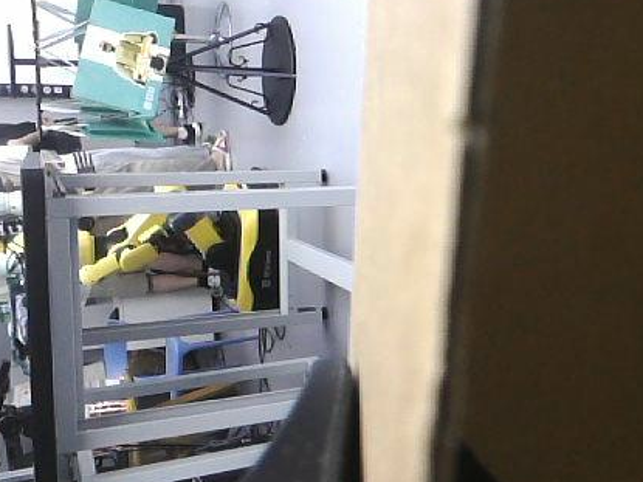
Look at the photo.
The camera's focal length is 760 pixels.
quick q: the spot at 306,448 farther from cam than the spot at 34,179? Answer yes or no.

No.

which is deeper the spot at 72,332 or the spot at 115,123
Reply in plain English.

The spot at 115,123, by depth.

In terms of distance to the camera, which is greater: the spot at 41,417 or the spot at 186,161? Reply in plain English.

The spot at 186,161.

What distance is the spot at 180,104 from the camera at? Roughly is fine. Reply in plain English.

I'd say 17 feet.

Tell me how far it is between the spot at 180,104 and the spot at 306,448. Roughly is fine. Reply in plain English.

I get 17 feet.

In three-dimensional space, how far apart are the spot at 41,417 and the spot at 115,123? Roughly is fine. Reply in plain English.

They're about 9 feet apart.

